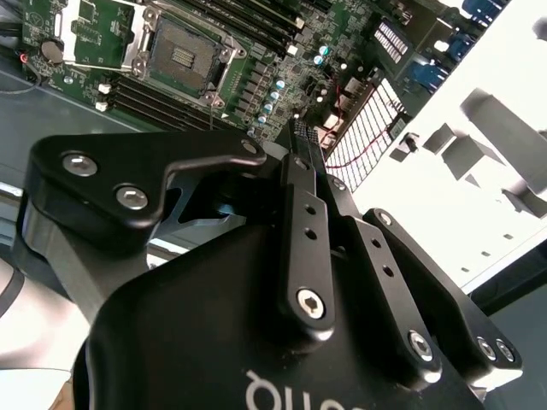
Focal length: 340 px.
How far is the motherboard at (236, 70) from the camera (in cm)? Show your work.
Actual size: about 31.7 cm
Edges: (38, 70), (361, 70)
Apparent size = 361 - 38 = 323 px
Depth = focal length * actual size / apparent size = 340 * 31.7 / 323 = 33.4 cm
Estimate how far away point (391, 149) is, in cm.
20.2
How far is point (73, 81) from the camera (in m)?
0.340
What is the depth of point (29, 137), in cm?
28.9
